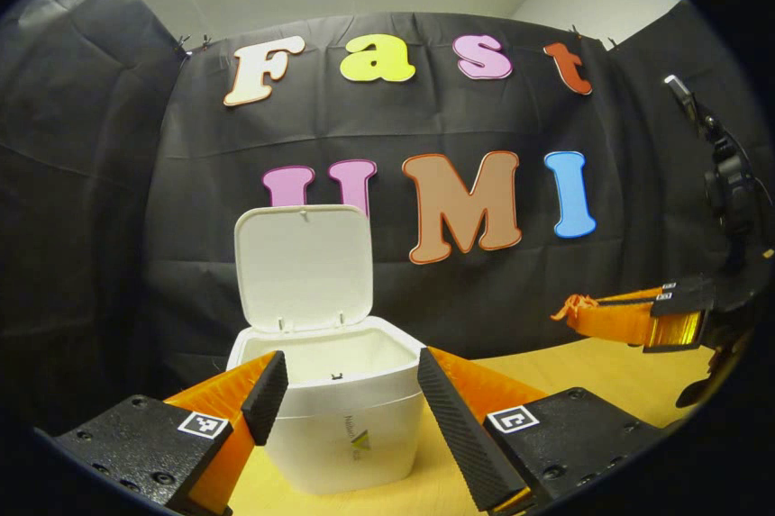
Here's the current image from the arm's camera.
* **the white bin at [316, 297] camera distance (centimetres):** 39.0
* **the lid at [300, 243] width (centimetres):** 19.2
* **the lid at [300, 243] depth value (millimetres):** 381
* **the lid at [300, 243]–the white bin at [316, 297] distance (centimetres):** 9.3
